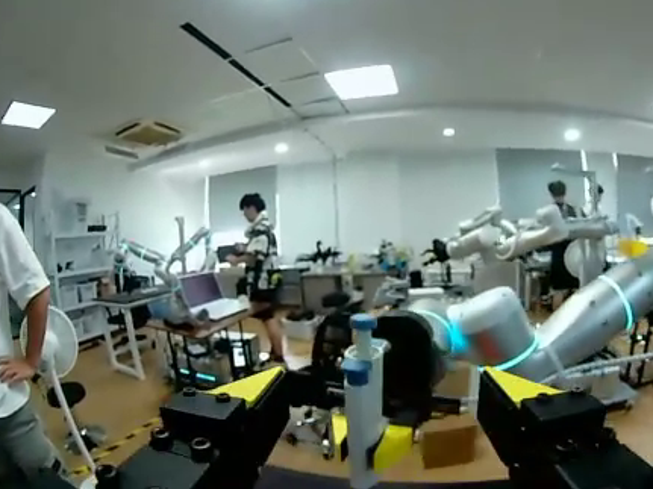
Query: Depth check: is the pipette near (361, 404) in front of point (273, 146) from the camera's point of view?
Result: Yep
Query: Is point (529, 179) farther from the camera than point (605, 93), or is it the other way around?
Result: Point (529, 179)
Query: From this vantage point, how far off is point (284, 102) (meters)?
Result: 3.17 m
